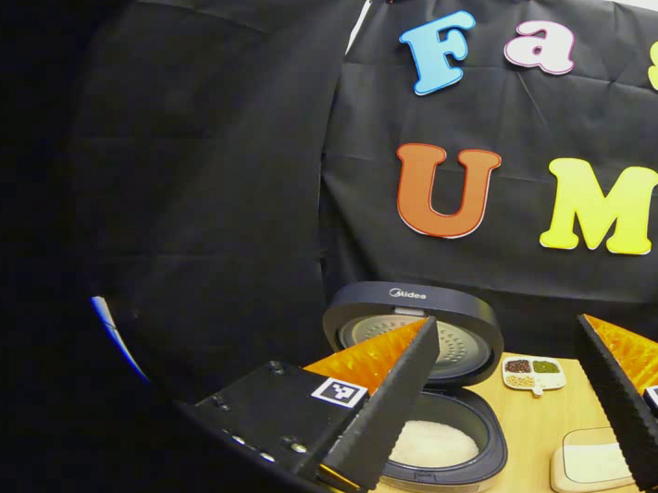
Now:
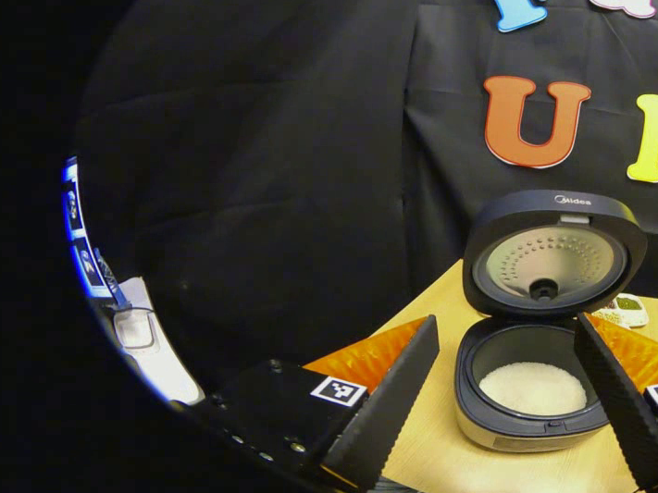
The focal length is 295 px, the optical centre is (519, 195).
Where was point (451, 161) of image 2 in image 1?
[364, 227]
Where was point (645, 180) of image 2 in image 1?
[559, 247]
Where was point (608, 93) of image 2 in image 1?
[519, 159]
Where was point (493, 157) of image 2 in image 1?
[405, 226]
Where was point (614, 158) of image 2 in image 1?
[527, 226]
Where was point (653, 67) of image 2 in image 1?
[568, 128]
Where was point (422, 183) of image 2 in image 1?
[339, 247]
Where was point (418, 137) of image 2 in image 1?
[334, 203]
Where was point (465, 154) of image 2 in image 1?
[379, 223]
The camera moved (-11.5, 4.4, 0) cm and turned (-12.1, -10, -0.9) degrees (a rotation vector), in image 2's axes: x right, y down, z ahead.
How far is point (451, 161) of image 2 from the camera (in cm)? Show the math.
Match in image 1: (364, 227)
Lens distortion: too large to triangulate
Depth ≈ 89.2 cm
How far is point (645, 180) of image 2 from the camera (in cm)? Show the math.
Match in image 1: (559, 247)
Lens distortion: too large to triangulate
Depth ≈ 82.1 cm
